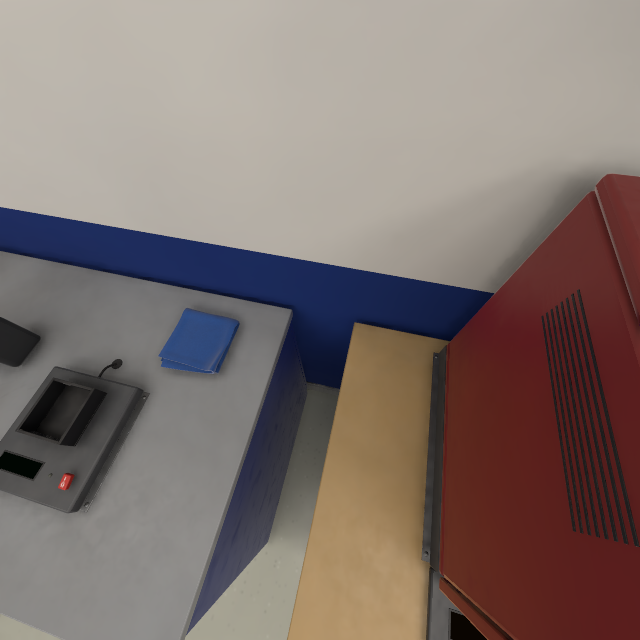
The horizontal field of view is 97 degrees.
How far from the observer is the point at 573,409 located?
269mm

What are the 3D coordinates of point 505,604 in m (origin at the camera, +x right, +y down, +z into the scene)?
(0.204, 0.312, 0.307)

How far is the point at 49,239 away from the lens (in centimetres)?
83.6

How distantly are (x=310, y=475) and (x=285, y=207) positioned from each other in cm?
131.3

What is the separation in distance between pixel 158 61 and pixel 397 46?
0.977 feet

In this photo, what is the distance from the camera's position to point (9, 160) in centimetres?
58.2

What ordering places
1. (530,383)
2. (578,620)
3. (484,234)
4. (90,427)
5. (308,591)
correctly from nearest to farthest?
(578,620), (530,383), (484,234), (308,591), (90,427)

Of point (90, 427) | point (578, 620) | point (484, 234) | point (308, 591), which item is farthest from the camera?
point (90, 427)

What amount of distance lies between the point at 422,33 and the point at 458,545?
662 millimetres

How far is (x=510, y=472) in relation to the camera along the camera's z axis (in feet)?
1.130

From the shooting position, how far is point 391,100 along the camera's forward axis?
33.4cm

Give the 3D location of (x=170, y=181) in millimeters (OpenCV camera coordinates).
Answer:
(-281, -260, 526)

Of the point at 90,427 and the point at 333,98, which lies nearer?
the point at 333,98

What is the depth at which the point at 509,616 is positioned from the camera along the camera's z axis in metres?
0.298

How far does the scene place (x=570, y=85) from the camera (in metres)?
0.286

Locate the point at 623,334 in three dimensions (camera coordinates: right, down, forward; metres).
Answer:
(0.254, 0.012, 0.235)

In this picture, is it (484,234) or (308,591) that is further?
(308,591)

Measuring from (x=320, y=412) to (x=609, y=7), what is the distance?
1.527 meters

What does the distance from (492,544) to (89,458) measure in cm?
75.1

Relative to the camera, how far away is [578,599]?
22.7 centimetres

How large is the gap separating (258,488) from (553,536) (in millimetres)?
808

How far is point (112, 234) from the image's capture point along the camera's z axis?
0.730 meters

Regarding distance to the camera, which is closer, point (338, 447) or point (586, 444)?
point (586, 444)
